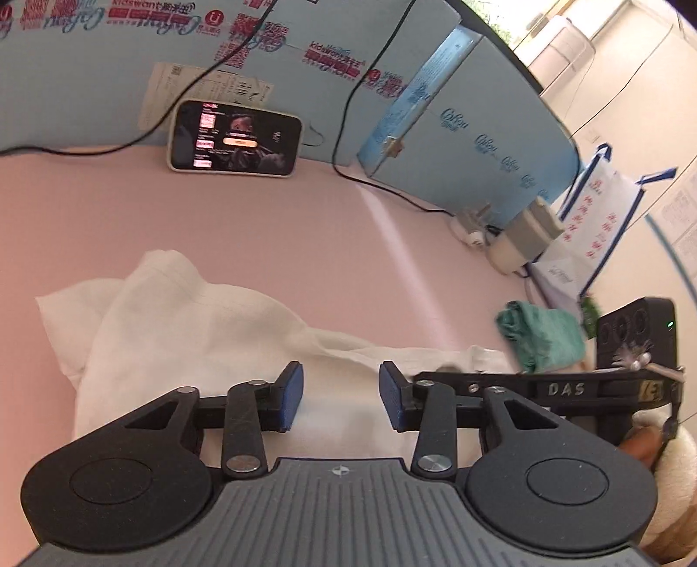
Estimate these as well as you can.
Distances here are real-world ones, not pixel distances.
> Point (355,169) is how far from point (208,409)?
around 0.442 metres
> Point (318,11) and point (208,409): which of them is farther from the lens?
point (318,11)
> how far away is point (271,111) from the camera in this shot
around 0.307 metres
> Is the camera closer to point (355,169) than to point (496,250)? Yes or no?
yes
